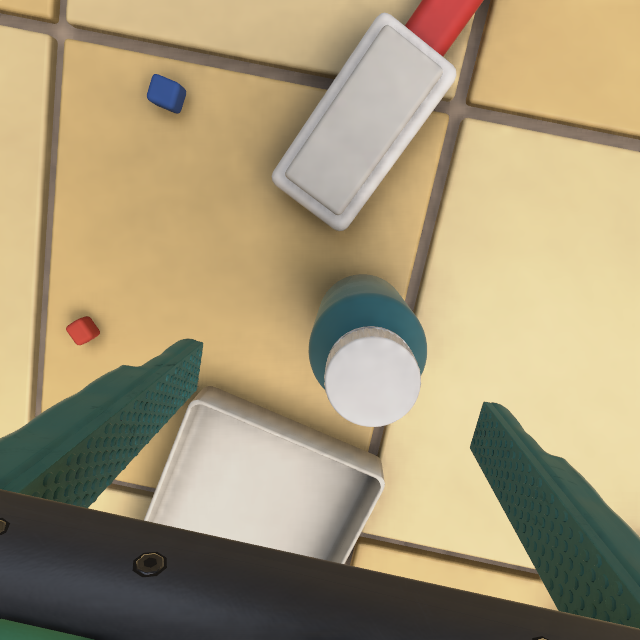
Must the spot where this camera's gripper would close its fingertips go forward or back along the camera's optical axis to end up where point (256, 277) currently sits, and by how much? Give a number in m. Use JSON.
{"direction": "forward", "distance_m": 0.095}

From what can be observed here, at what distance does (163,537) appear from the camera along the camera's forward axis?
2.76 inches

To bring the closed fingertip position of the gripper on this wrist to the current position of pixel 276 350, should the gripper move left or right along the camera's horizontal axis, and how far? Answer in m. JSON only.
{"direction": "left", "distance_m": 0.038}

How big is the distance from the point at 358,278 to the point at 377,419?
4.42 inches

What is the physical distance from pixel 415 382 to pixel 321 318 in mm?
59

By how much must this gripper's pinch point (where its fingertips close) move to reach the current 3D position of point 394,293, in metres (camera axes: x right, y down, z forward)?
(0.032, -0.049, 0.032)

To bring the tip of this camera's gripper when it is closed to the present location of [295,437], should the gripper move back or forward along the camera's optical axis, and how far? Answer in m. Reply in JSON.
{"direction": "forward", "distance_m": 0.089}

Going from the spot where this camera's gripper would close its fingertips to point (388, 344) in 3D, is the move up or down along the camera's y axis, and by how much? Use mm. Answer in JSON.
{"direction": "up", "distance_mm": 25}

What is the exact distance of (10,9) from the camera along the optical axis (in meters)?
0.274

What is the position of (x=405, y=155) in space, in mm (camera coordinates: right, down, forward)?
(53, -103, 278)

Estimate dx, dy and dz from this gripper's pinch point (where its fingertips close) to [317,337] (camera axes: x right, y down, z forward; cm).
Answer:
(-0.9, -2.6, 0.5)

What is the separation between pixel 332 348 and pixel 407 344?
0.034 meters

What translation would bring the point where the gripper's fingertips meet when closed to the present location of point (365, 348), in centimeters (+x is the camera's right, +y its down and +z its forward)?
(0.9, -2.4, -3.3)

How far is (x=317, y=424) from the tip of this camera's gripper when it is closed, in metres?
0.122

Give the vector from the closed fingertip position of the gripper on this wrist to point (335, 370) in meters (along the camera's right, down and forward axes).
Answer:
(-0.002, -0.015, -0.031)

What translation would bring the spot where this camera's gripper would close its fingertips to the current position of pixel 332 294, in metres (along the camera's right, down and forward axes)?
(-0.001, -0.049, 0.044)

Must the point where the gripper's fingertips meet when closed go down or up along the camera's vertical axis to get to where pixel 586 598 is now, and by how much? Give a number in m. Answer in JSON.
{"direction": "down", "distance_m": 0.034}

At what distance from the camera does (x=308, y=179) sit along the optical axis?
9.92 inches

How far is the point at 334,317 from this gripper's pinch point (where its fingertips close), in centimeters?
3.6

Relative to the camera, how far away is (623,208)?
277mm
